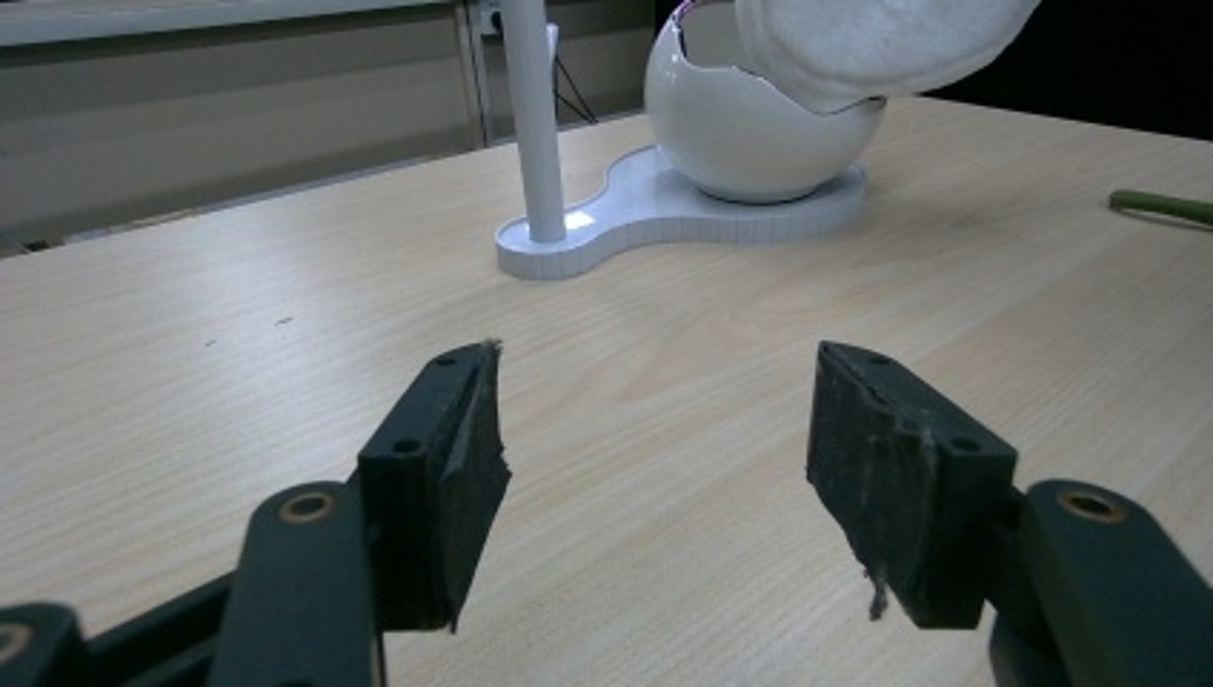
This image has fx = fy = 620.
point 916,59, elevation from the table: 9.0 cm
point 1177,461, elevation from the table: 0.0 cm
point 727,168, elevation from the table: 4.0 cm
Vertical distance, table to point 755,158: 4.7 cm
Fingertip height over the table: 7.8 cm
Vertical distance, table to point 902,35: 10.1 cm
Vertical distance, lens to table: 14.5 cm
